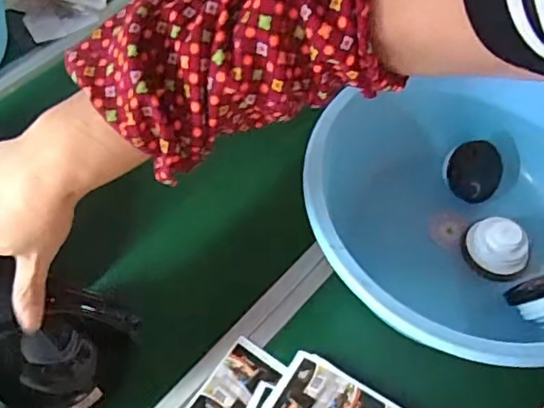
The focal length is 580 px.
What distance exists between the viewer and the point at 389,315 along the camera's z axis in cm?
54.0

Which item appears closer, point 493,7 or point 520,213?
point 493,7

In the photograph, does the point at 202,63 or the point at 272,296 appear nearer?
the point at 202,63

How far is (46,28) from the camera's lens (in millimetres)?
955

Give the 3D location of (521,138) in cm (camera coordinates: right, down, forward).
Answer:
(32.4, -8.5, 74.9)

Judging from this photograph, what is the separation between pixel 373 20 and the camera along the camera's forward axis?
320 mm

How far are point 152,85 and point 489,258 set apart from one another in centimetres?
47.8

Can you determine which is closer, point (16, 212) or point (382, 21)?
point (382, 21)

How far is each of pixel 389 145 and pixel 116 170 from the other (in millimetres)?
469

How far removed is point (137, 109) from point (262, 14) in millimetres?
91

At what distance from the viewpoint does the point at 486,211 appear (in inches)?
29.28

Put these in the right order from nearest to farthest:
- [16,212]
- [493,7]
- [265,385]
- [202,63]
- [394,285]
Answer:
[493,7] → [202,63] → [16,212] → [265,385] → [394,285]

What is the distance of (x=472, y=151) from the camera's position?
730mm

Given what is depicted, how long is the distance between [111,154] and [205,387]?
341 millimetres

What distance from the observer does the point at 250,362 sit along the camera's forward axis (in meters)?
0.640

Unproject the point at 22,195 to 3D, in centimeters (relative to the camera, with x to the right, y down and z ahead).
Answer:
(-16.3, -0.6, 38.2)

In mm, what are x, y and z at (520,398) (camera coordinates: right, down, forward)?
(264, 206, 619)

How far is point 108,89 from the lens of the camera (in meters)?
0.355

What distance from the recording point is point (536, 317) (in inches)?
24.49

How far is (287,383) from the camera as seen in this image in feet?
2.006

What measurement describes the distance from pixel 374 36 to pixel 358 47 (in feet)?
0.038

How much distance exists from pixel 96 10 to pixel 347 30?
2.483 feet

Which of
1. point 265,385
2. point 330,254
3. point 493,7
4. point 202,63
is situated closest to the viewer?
point 493,7
